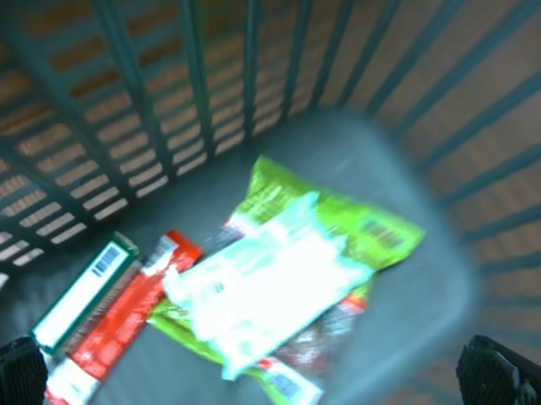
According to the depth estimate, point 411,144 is 13.8in from the camera.
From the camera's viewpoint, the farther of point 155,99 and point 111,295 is point 111,295.
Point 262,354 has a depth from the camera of 11.7in.
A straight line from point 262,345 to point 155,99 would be 7.2in long.
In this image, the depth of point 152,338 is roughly 12.6in.
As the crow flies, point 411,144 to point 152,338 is 10.3in.
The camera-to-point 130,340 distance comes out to 12.4in.
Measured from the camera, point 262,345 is 11.7in away.
